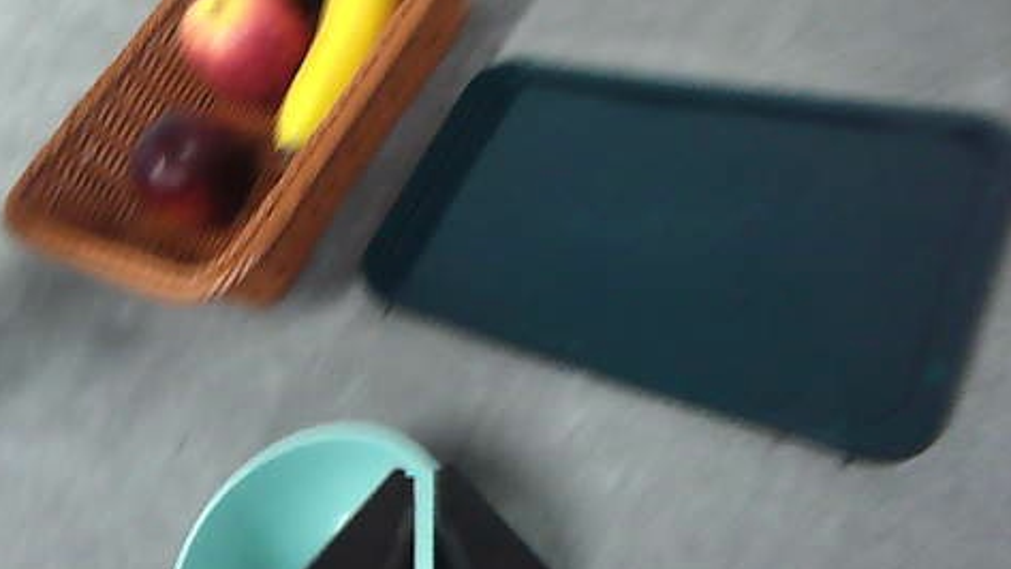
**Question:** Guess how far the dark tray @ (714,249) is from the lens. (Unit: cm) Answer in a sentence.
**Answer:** Looking through the camera, the dark tray @ (714,249) is about 42.0 cm away.

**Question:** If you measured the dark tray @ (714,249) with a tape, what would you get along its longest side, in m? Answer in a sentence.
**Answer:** Taking its longest dimension, the dark tray @ (714,249) measures about 0.272 m.

